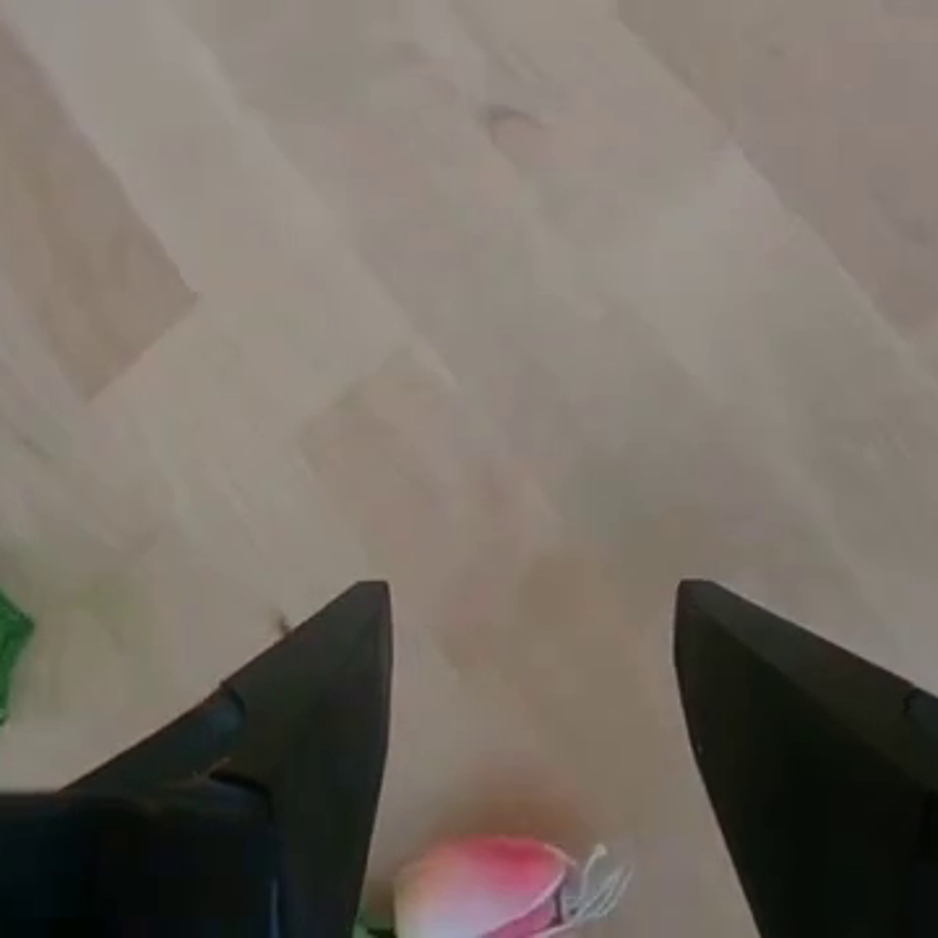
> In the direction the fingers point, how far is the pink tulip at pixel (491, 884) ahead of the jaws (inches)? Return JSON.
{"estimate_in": 2.2}
